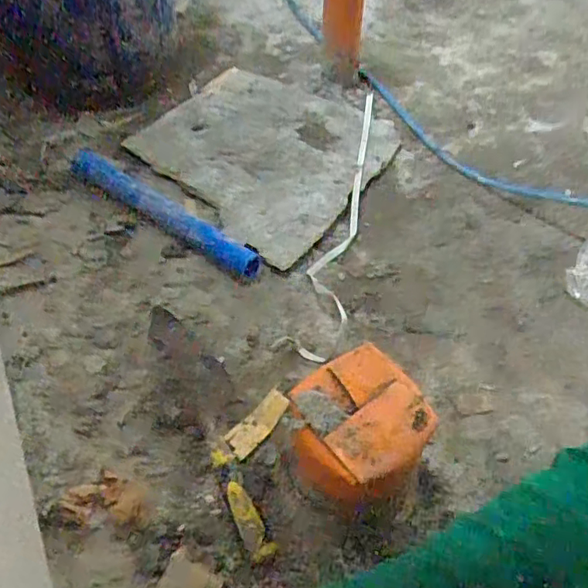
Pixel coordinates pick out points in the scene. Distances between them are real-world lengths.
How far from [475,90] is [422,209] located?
38.6 centimetres

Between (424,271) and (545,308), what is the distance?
0.154m

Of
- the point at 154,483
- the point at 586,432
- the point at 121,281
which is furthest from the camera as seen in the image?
the point at 121,281

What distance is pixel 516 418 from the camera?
0.660 meters

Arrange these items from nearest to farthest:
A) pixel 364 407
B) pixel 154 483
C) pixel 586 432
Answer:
1. pixel 364 407
2. pixel 154 483
3. pixel 586 432

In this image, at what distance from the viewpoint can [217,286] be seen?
2.362ft

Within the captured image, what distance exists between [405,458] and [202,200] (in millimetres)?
485

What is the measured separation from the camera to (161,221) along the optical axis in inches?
30.48

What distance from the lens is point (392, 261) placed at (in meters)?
0.781

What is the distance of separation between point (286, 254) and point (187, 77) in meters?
0.420

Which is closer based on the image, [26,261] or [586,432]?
[586,432]

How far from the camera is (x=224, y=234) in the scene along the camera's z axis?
2.471 ft

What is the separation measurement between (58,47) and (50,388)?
498 mm

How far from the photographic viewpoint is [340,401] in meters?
0.474

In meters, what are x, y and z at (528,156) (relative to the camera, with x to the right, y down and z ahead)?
(0.376, -0.221, 0.972)

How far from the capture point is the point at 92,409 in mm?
627

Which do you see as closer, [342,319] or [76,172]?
[342,319]

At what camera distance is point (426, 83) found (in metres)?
1.087

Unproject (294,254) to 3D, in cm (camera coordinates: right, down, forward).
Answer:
(0.0, -5.0, 76.3)

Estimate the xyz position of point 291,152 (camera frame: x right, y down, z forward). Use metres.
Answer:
(-0.004, -0.210, 0.898)

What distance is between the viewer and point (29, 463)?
0.587 metres

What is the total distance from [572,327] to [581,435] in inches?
5.61
